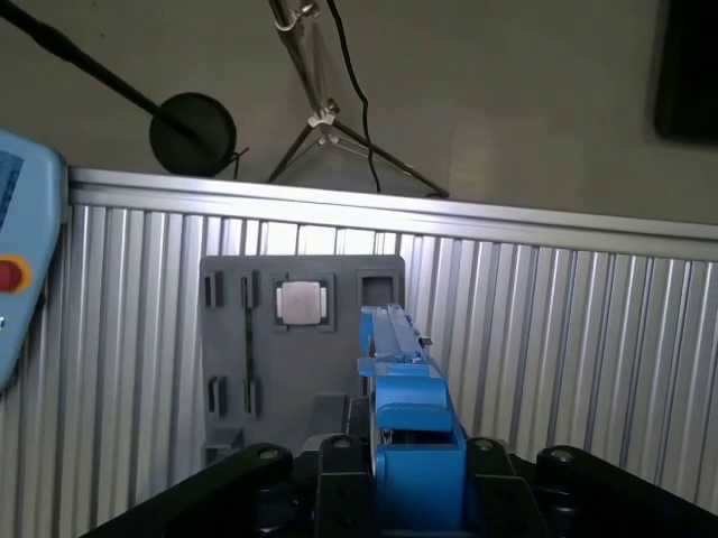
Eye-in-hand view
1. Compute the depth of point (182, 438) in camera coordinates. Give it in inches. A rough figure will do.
Approximately 18 inches
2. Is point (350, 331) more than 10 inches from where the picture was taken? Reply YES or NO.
YES
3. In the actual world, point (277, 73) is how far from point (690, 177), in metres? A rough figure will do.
Approximately 1.19 metres
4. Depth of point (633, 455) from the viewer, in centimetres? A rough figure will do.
Approximately 46 centimetres
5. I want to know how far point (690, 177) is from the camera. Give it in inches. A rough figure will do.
Approximately 48 inches
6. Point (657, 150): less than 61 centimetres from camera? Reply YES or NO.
NO
